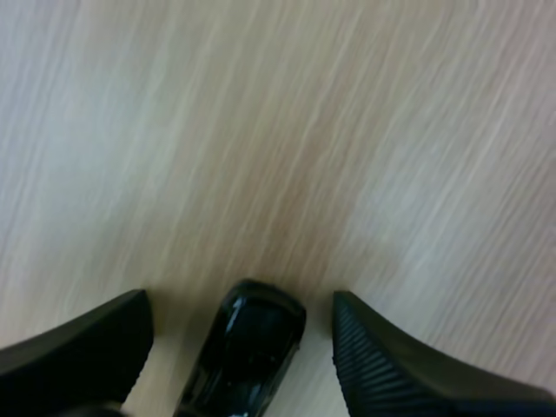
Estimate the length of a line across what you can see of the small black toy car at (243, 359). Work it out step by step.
Actual span: about 2.8 cm
Endpoints: (205, 343), (283, 377)
Apparent span = sqrt((283 - 205)^2 + (377 - 343)^2) = 85 px
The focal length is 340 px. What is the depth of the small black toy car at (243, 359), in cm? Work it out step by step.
Depth = focal length * actual span / apparent span = 340 * 2.8 / 85 = 11.2 cm
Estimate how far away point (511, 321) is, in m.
0.12
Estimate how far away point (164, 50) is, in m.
0.11
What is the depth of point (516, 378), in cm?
12.8
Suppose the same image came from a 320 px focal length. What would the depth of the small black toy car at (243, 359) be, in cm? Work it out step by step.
Depth = focal length * actual span / apparent span = 320 * 2.8 / 85 = 10.5 cm
